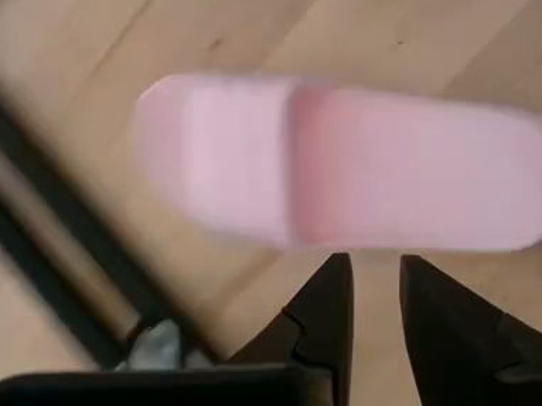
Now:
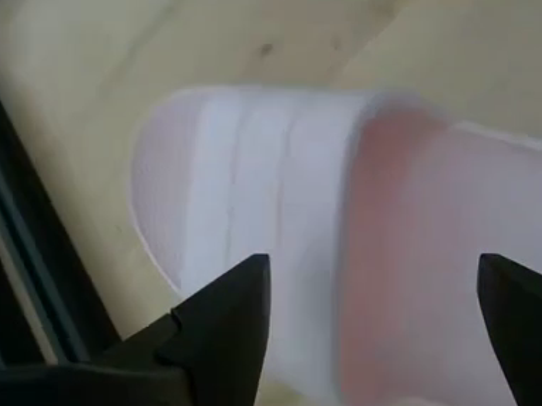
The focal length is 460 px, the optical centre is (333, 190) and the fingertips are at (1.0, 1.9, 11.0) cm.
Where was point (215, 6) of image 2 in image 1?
[176, 12]
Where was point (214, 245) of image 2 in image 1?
[212, 187]
